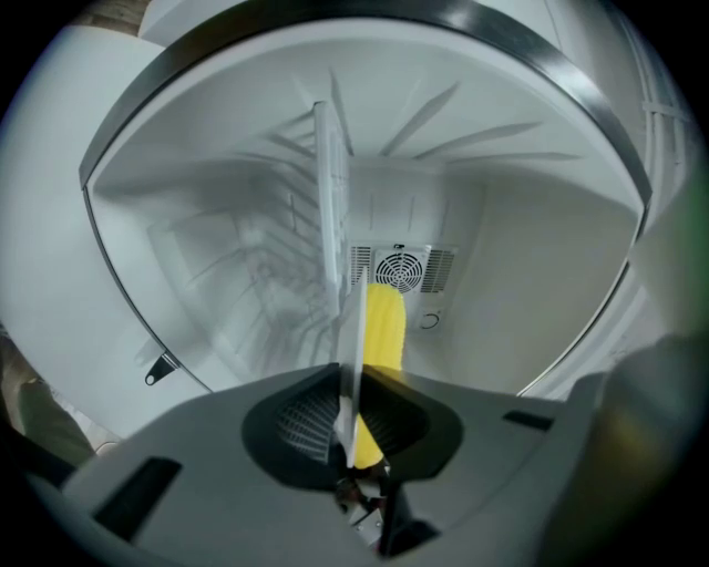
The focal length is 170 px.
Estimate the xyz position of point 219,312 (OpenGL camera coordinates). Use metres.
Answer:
(-0.179, -0.039, -0.187)

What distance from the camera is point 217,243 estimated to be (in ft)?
0.580

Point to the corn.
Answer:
[384,328]

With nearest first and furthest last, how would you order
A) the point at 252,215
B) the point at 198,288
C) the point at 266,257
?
the point at 198,288 < the point at 252,215 < the point at 266,257

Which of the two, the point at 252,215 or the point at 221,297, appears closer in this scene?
the point at 221,297

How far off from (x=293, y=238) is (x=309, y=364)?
247 mm

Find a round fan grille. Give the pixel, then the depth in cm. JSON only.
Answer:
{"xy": [401, 269], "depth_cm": 27.2}

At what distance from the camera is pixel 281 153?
135 millimetres

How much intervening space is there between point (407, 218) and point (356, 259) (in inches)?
4.16

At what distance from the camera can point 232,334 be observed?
0.687 feet

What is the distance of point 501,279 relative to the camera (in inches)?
7.78

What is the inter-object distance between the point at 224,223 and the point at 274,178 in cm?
9.5

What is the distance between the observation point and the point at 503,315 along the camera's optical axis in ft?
0.625

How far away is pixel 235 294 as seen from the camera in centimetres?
21.8

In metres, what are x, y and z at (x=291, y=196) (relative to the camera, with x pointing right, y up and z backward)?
(-0.091, 0.129, -0.222)

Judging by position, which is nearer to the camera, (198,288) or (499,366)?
(198,288)

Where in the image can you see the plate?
[357, 332]

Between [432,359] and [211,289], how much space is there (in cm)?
41.4

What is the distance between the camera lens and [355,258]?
0.916ft

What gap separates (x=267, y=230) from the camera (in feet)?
0.823
